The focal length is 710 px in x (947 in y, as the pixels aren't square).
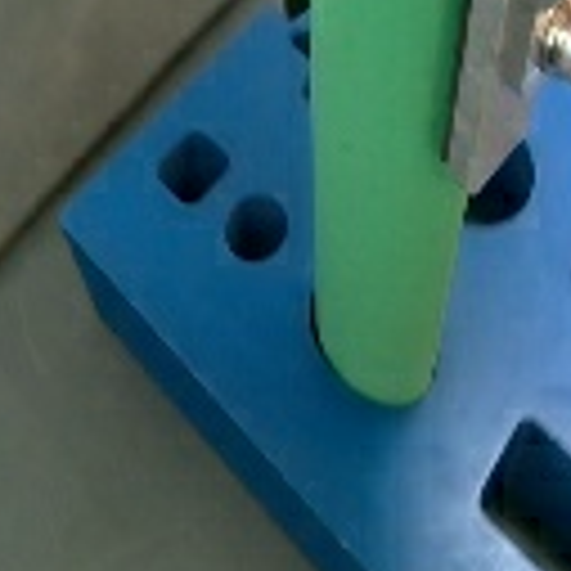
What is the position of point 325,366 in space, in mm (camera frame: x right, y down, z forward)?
(13, 19, 227)

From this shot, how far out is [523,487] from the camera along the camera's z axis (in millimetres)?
239

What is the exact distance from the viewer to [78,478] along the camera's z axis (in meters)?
0.272

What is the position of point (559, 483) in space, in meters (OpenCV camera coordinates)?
(0.088, 0.047, 0.222)

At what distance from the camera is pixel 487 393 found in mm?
219

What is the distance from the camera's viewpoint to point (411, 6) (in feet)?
0.397

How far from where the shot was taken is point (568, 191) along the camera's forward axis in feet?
0.814

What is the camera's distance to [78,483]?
272mm

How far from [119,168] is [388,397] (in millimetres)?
121

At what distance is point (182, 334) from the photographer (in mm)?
234

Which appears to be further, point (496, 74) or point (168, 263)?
point (168, 263)

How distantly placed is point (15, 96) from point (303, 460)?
18.7 cm

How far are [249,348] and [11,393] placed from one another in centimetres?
11.3

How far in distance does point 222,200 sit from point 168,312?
39 millimetres

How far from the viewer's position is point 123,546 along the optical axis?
0.856 ft

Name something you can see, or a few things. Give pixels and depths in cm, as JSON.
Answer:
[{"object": "block", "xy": [325, 451], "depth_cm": 21.6}, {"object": "peg", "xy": [384, 114], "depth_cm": 13.9}]

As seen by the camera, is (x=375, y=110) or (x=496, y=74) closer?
(x=496, y=74)
